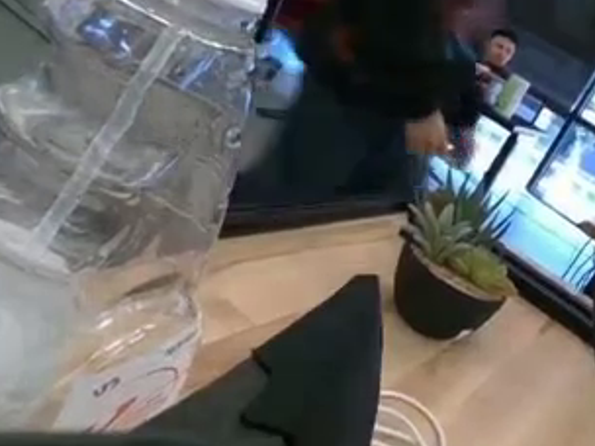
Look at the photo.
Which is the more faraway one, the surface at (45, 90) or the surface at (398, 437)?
surface at (398, 437)
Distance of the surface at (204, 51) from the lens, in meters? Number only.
0.143
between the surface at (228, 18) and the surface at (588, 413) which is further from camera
surface at (588, 413)
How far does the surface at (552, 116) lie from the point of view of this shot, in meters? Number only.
3.721
